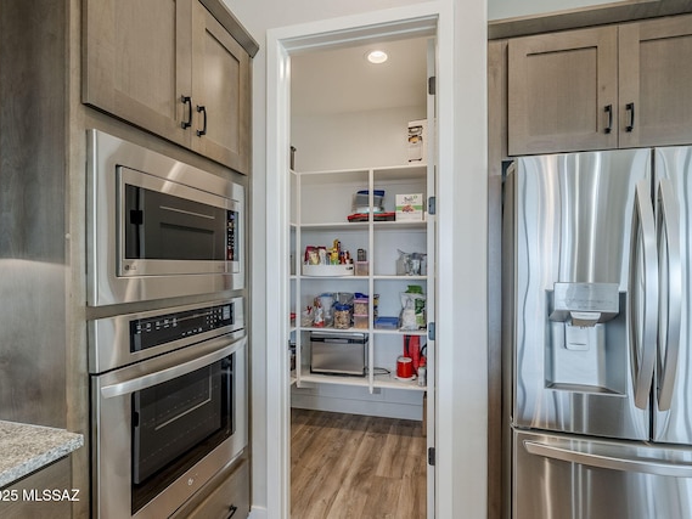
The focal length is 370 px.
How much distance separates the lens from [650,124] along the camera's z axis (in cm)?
135

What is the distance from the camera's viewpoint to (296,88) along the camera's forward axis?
2.80 metres

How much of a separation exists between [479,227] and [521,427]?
742 mm

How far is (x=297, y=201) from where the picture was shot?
3009mm

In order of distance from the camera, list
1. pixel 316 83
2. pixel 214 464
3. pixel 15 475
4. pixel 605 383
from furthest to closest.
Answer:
pixel 316 83 → pixel 214 464 → pixel 605 383 → pixel 15 475

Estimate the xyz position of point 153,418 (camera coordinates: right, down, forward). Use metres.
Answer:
(-0.60, 0.50, 1.20)

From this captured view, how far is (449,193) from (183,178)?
3.26 ft

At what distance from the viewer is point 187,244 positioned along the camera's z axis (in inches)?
53.3

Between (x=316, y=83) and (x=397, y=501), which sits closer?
(x=397, y=501)

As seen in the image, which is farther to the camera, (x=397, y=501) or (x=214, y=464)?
(x=397, y=501)

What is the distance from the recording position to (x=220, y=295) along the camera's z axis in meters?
1.55

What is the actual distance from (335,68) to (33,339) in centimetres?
224

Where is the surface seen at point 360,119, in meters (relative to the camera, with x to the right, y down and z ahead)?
(0.13, -1.19, 3.17)

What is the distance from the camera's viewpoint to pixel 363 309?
9.60 feet

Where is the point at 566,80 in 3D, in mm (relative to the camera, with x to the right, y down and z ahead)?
(867, -703, 1431)

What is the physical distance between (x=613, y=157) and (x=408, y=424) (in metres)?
2.46

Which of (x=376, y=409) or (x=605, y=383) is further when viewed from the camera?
(x=376, y=409)

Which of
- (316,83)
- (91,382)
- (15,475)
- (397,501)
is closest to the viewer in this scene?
(15,475)

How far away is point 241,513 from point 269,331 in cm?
79

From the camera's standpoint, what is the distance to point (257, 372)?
68.6 inches

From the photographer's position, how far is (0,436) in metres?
0.95

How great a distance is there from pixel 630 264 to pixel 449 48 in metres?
1.05

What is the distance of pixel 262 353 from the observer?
174 centimetres
